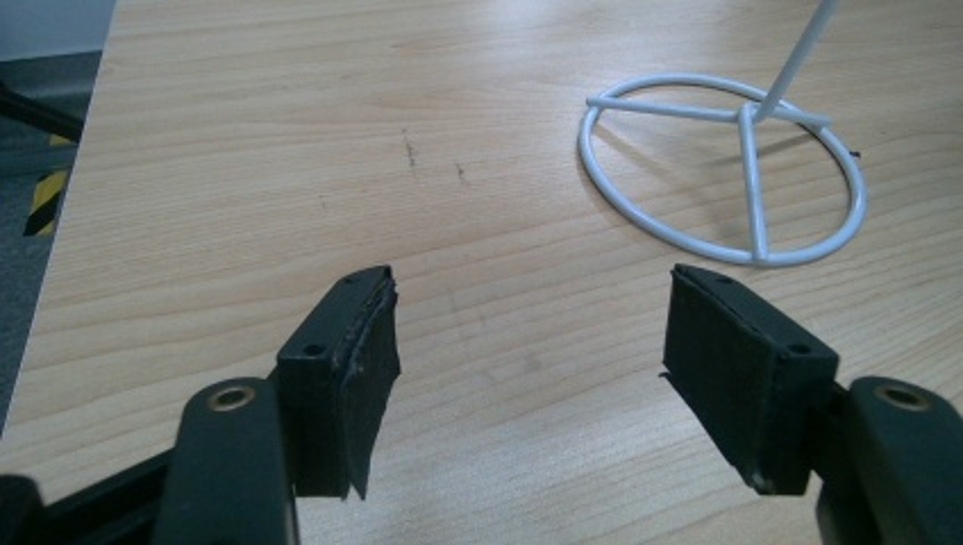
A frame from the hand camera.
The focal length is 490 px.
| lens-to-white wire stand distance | 247mm |
